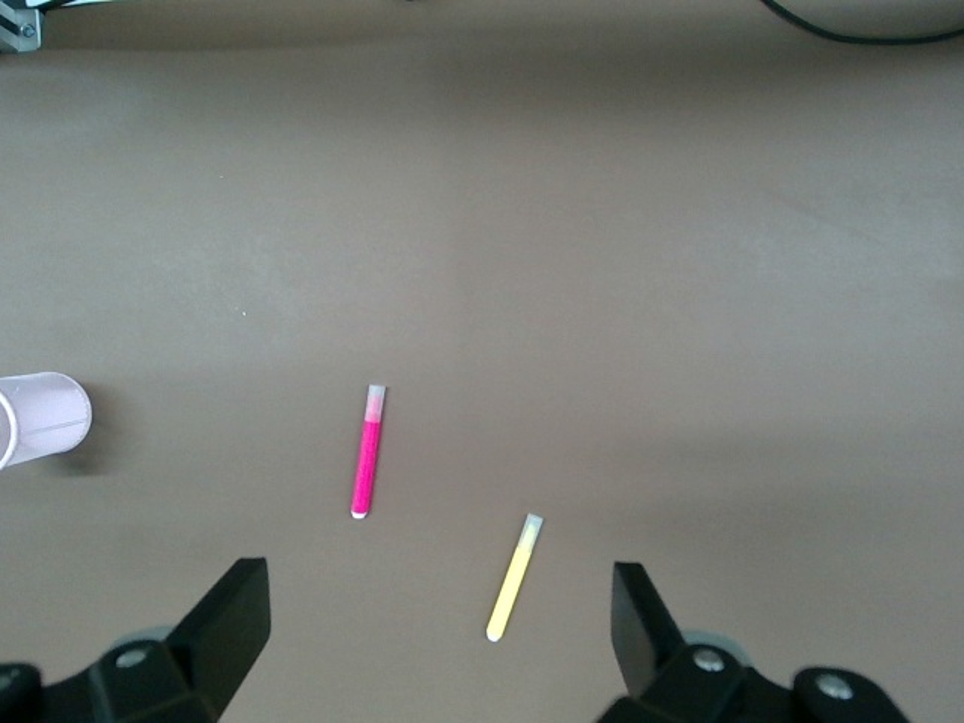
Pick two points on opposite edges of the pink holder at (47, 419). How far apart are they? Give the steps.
Physical size ≈ 7.9 cm
Opposite edges: (45, 372), (45, 455)
Size in pixels = 455 − 372 = 83 px
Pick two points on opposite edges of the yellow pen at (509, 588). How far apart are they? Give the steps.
Physical size ≈ 13.5 cm
Opposite edges: (491, 640), (536, 515)
Size in pixels = √((536 − 491)² + (640 − 515)²) = 133 px
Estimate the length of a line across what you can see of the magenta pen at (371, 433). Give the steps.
Physical size ≈ 13.3 cm
Opposite edges: (359, 519), (378, 386)
Size in pixels = √((378 − 359)² + (519 − 386)²) = 134 px
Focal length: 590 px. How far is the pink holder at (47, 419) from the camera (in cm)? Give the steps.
Distance = focal length × physical size ÷ size in pixels = 590 × 7.9 ÷ 83 = 56.2 cm
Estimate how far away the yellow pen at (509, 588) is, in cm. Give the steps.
Distance = focal length × physical size ÷ size in pixels = 590 × 13.5 ÷ 133 = 59.9 cm
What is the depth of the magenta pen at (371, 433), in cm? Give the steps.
Distance = focal length × physical size ÷ size in pixels = 590 × 13.3 ÷ 134 = 58.6 cm
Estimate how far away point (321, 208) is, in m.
0.570
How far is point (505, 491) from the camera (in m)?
0.580
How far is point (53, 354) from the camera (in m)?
0.578
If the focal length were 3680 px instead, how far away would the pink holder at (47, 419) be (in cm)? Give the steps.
Distance = focal length × physical size ÷ size in pixels = 3680 × 7.9 ÷ 83 = 350.3 cm
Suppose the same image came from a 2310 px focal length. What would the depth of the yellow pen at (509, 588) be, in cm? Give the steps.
Distance = focal length × physical size ÷ size in pixels = 2310 × 13.5 ÷ 133 = 234.5 cm
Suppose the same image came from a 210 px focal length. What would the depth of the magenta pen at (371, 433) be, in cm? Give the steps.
Distance = focal length × physical size ÷ size in pixels = 210 × 13.3 ÷ 134 = 20.8 cm
